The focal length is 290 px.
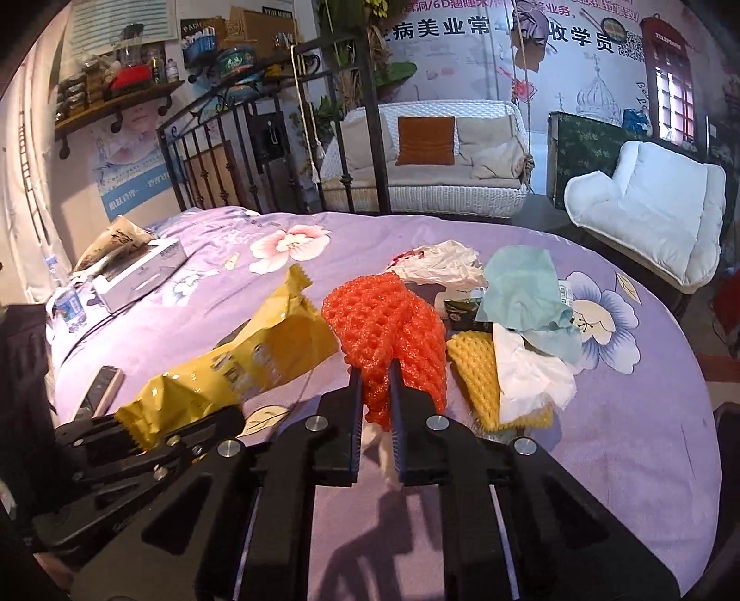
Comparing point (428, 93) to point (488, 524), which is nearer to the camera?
point (488, 524)

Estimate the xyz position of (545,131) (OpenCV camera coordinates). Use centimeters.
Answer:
(136.2, -135.9, 169.2)

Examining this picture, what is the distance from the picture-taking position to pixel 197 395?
0.393ft

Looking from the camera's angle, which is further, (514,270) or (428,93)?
(428,93)

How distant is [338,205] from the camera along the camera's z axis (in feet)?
4.735

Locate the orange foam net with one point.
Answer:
(388, 323)

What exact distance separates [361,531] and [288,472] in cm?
12.4

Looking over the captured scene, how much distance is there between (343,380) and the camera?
0.238 metres

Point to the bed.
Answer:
(648,462)

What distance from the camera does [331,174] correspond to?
1526 millimetres

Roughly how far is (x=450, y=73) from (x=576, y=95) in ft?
3.469

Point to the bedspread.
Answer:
[624, 438]

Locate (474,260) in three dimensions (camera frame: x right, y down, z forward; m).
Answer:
(0.089, -0.035, 0.244)

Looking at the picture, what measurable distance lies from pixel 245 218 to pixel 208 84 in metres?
1.479

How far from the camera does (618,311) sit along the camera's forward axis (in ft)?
0.746

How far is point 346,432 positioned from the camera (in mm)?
74

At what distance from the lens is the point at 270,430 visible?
7.90 inches

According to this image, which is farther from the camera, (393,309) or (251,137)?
(251,137)

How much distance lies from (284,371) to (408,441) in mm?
104

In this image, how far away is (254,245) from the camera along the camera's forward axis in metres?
0.482
